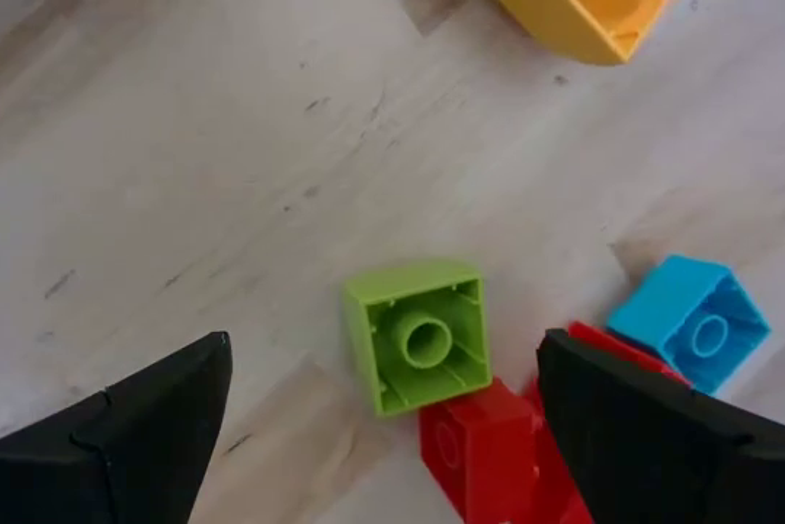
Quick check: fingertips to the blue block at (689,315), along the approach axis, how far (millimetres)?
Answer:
The blue block at (689,315) is 29 millimetres ahead.
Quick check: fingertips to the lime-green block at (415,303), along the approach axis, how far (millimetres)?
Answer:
The lime-green block at (415,303) is 14 millimetres ahead.
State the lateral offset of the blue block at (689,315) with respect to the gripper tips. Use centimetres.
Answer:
From here, 9.4 centimetres right.
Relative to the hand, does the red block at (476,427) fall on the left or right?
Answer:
Should be right.
